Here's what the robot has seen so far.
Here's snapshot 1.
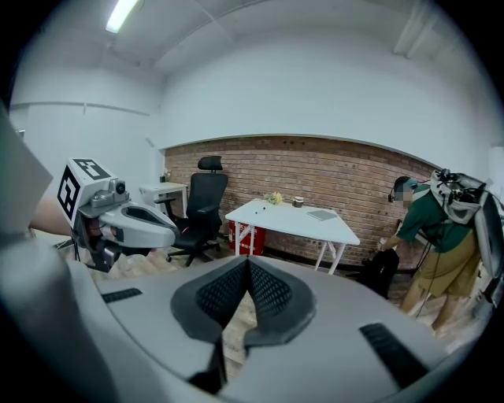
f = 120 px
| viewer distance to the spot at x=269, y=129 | 42.9 inches |
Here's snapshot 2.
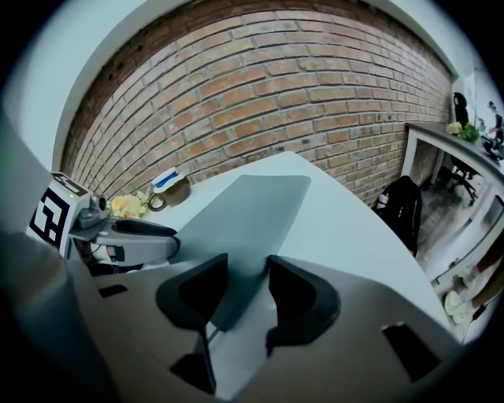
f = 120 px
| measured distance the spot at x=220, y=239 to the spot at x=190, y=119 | 17.5 inches |
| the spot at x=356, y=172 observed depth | 20.0 inches |
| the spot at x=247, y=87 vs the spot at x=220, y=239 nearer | The spot at x=220, y=239 |
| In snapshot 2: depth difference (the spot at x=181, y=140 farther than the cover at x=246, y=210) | 9.8 inches |
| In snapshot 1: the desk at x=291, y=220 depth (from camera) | 29.0 inches |
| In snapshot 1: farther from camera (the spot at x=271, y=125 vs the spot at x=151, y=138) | The spot at x=151, y=138 |
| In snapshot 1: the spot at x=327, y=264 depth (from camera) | 47.2 inches |
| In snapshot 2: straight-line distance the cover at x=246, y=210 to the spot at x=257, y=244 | 1.9 inches |
